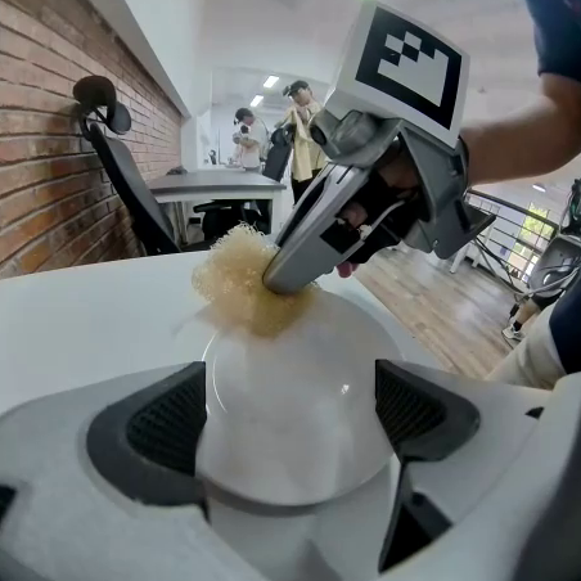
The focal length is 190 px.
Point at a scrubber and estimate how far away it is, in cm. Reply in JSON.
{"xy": [243, 283], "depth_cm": 14.7}
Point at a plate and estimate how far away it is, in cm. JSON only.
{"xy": [287, 418], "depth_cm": 9.0}
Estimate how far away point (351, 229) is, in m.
0.120
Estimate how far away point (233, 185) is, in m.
0.894
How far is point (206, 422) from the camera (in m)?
0.079
